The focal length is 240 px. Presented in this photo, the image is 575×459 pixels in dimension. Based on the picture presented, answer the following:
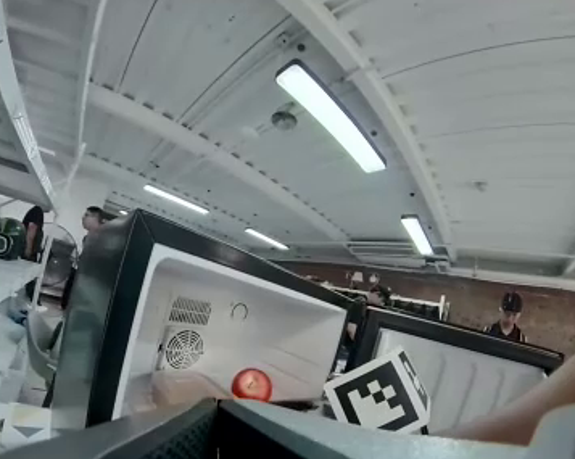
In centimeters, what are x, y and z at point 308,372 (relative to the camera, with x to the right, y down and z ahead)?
(5.3, 26.8, 42.4)

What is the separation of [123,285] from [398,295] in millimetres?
4866

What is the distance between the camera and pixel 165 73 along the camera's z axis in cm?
187.9

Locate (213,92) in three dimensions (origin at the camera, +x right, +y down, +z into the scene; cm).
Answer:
(-60.2, -128.5, 210.9)

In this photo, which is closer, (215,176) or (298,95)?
(298,95)

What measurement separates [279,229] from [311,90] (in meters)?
3.615

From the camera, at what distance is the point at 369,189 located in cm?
321.0

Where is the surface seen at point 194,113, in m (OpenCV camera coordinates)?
(-0.905, -1.264, 2.406)

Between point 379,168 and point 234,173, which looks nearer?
point 379,168

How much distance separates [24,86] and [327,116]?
174.9 cm

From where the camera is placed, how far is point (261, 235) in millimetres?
4556

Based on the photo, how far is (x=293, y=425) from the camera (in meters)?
0.071

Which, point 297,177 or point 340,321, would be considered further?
point 297,177

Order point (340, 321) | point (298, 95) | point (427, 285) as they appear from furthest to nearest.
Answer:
point (427, 285) → point (298, 95) → point (340, 321)

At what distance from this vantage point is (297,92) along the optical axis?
1572 millimetres

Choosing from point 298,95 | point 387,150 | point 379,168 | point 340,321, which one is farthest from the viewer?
point 387,150

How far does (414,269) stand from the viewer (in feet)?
14.778

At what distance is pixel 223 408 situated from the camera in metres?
0.082

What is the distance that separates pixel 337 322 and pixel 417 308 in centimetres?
406.4

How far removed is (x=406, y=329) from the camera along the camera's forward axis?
39.9cm

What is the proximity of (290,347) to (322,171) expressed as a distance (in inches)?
110.88

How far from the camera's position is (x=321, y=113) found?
171.1cm

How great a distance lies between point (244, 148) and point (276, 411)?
308.4cm
